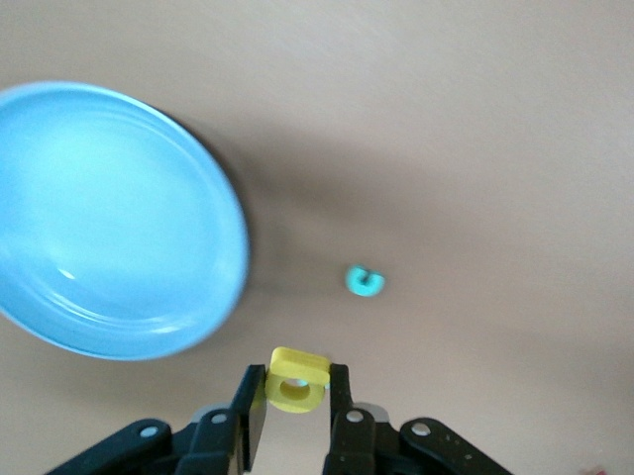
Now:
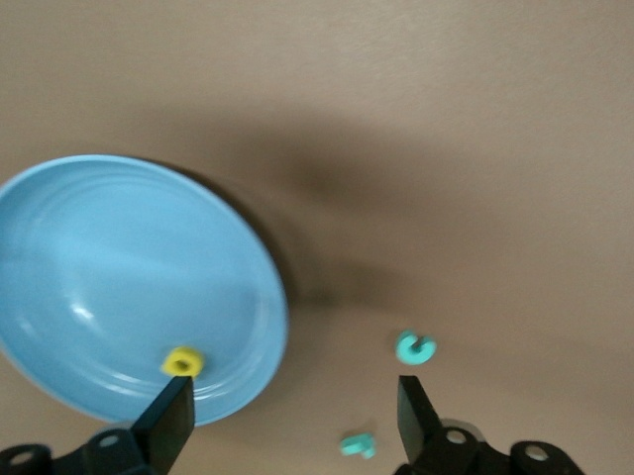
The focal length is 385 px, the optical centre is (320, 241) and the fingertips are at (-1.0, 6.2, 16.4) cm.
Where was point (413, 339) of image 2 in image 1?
[363, 273]
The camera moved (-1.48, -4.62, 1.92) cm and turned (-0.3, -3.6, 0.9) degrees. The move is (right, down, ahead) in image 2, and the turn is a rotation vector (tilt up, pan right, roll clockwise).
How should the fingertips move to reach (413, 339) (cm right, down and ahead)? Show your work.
Match in image 1: (363, 273)
Lens distortion: small
With the camera's turn undone = (363, 273) rotated by (0.3, 3.6, -0.9) degrees = (388, 270)
Parallax in y = 270 - 339 = -69 px
Pixels from centre = 270 - 241 = 29 px
Depth = (focal length · move down - pixels from centre · move ahead) / parallax = (385 · (-4.62) - 29 · 1.92) / (-69) = (-1778.7 - 55.68) / (-69) = -1834.38 / (-69) = 26.6 cm
Right of the camera = (x - centre x) · depth / focal length = (413 - 320) · 26.6 / 385 = 6.4 cm
Down from the camera = (y - centre y) · depth / focal length = (339 - 241) · 26.6 / 385 = 6.8 cm
Offset = (right, down, depth) - fingertips = (6.4, 6.8, 26.6) - (-1.0, 6.2, 16.4) = (7.4, 0.6, 10.2) cm
Would closing now pinch that exact spot? no
